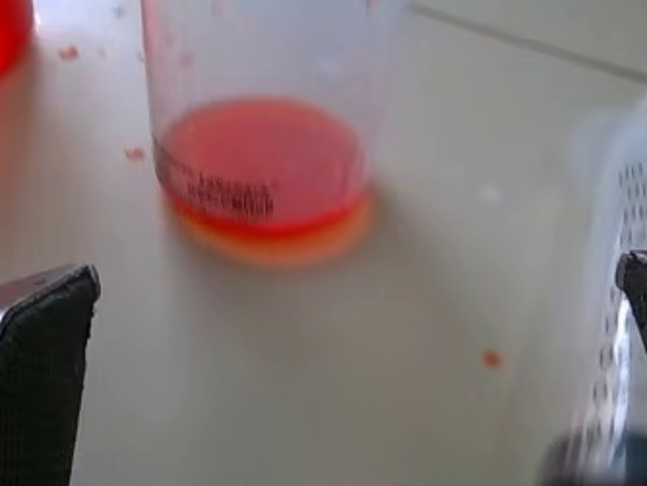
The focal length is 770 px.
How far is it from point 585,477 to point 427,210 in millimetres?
109

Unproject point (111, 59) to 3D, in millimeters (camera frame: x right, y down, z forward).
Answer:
(-80, -69, 285)

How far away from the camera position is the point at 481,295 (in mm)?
215

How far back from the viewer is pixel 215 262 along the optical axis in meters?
0.21

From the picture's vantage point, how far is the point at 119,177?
236 mm

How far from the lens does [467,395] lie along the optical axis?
190mm

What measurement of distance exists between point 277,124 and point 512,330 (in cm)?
8.2

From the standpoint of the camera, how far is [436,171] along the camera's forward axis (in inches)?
9.91

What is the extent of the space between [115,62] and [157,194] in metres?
0.08

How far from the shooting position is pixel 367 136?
0.714ft

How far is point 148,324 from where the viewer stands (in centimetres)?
19.5

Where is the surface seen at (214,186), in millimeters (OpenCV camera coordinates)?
(-30, -15, 207)

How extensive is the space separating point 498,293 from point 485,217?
30mm

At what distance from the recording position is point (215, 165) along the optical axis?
0.20m

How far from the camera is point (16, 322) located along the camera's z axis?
7.6 cm

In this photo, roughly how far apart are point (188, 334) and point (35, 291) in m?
0.11

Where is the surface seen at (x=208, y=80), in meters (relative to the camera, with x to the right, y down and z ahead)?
(-0.029, -0.040, 0.189)
